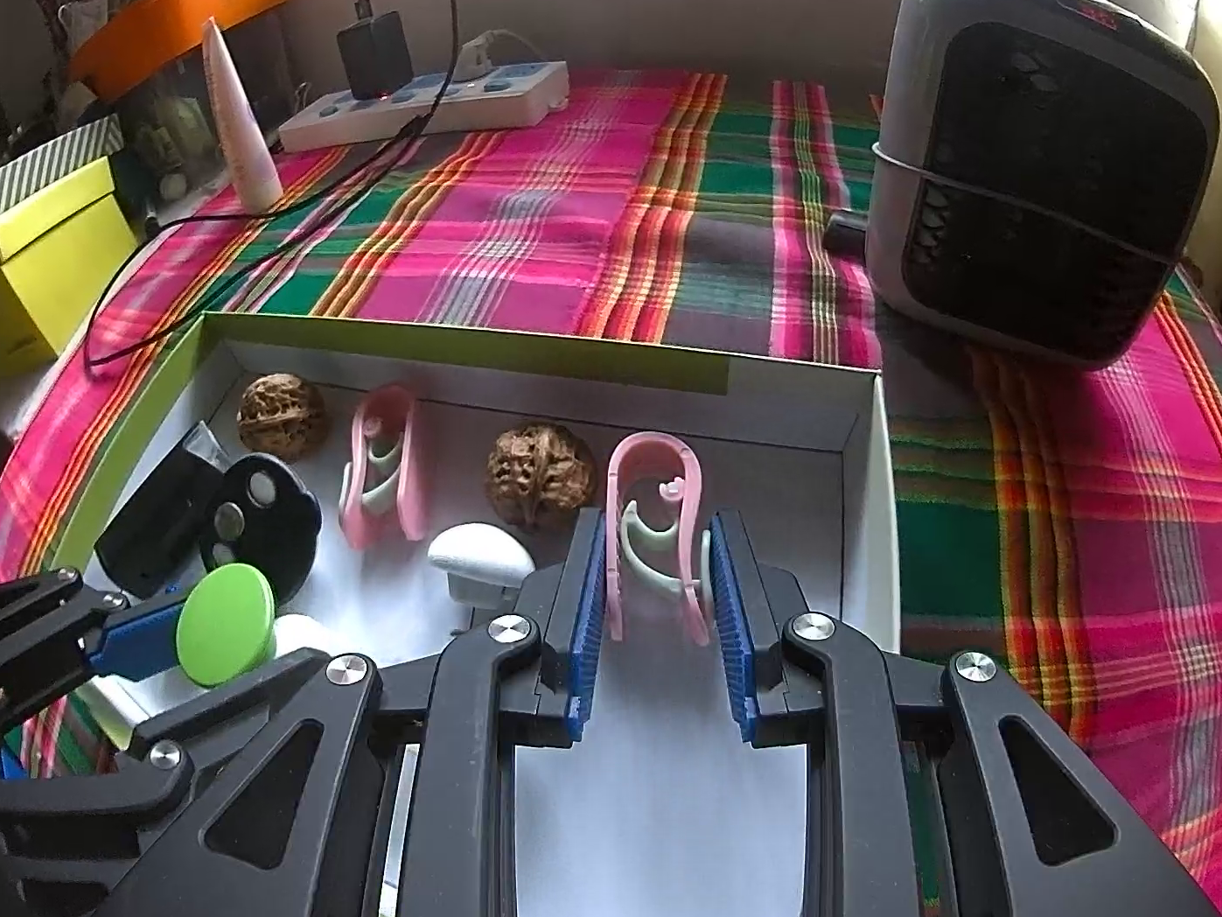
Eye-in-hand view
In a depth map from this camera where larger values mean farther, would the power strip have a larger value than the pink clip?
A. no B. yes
B. yes
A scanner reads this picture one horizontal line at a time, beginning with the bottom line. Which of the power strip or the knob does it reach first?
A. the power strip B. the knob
B. the knob
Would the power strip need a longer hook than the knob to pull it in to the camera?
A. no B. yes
B. yes
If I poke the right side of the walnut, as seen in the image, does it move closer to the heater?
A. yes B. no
B. no
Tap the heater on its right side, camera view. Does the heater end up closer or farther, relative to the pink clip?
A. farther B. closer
B. closer
